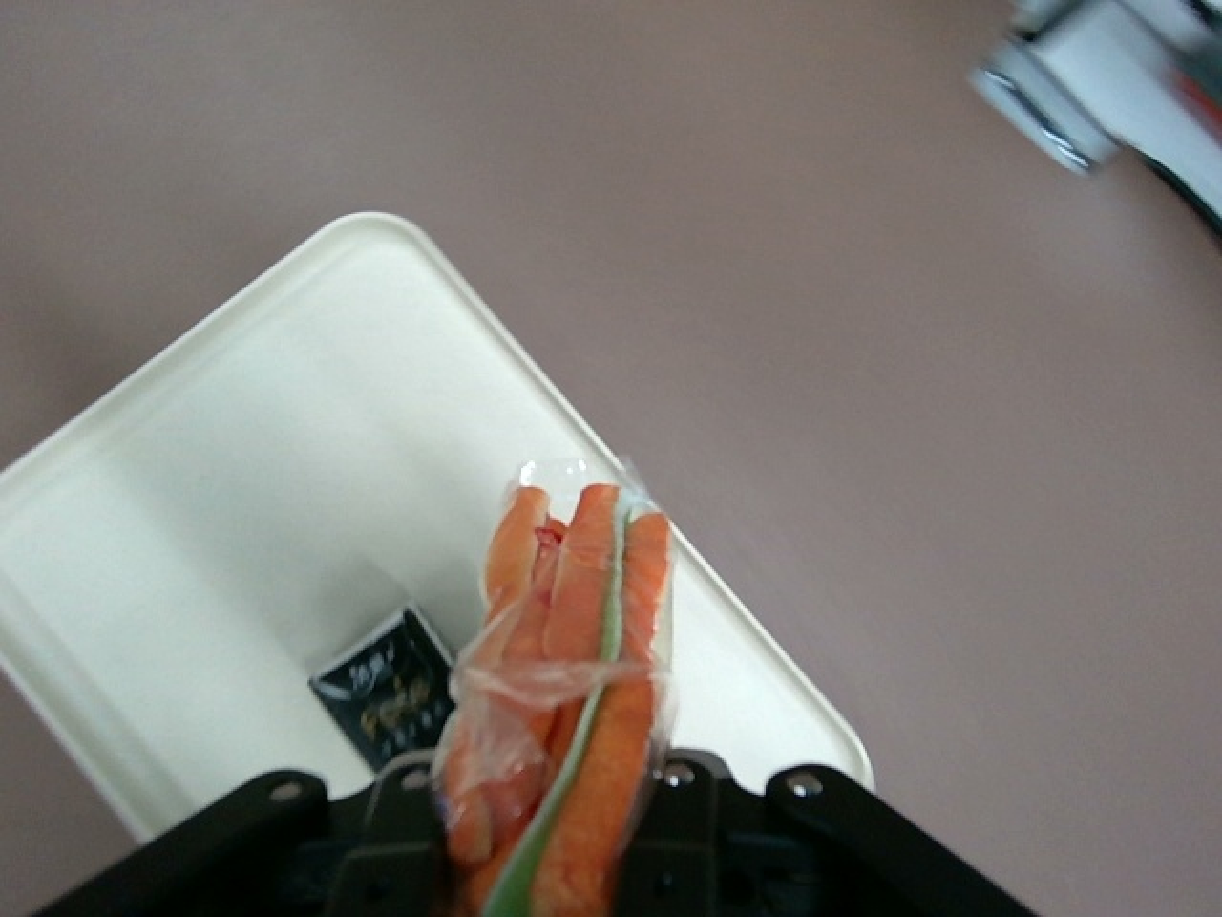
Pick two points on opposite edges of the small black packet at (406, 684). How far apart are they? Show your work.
Real size ≈ 5.3 cm
Edges: (344, 730), (445, 656)
Size in pixels = √((445 - 344)² + (730 - 656)²) = 125 px
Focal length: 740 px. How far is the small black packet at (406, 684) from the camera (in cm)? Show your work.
Depth = focal length × real size / size in pixels = 740 × 5.3 / 125 = 31.4 cm
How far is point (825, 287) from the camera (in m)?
0.381
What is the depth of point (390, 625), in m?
0.326
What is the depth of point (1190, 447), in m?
0.385
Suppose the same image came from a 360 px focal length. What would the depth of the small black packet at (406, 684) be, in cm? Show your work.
Depth = focal length × real size / size in pixels = 360 × 5.3 / 125 = 15.3 cm
